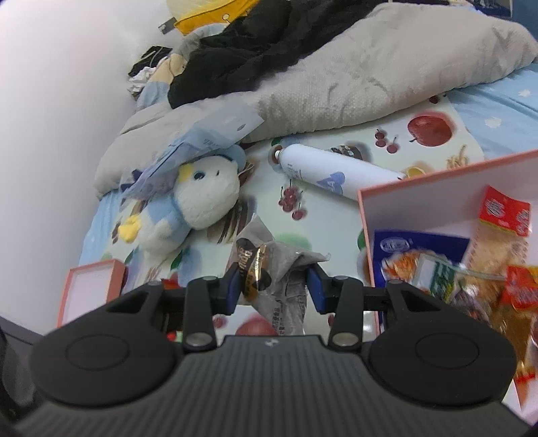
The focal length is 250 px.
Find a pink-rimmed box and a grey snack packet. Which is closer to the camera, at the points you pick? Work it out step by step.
Pink-rimmed box: at (441, 202), depth ≈ 23.2 cm
Grey snack packet: at (271, 267), depth ≈ 12.5 cm
Comparison: 12.5 < 23.2
Closer to the camera: grey snack packet
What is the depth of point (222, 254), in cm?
40.5
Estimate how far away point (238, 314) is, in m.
0.33
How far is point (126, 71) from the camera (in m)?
1.41
